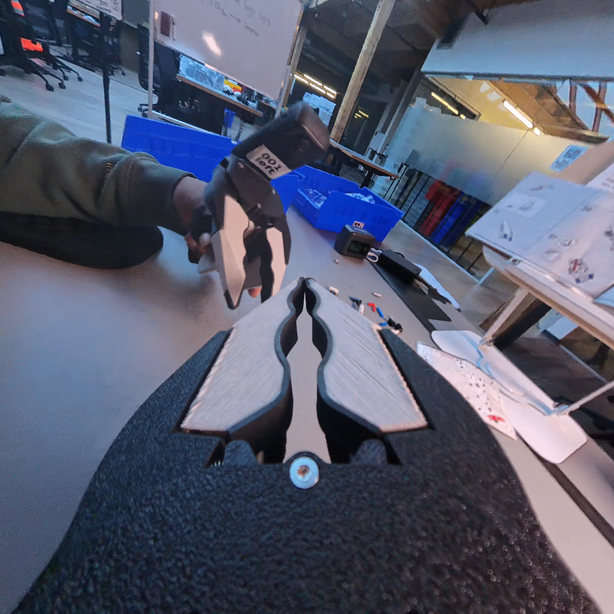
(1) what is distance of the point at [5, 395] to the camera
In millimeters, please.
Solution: 169
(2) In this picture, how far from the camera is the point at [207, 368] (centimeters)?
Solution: 8.0
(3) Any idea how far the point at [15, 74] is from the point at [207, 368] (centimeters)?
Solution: 516.6
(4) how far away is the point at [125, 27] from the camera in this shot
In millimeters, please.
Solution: 4547
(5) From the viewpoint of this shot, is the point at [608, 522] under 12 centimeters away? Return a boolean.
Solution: false
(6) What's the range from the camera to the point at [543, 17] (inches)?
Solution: 130.3
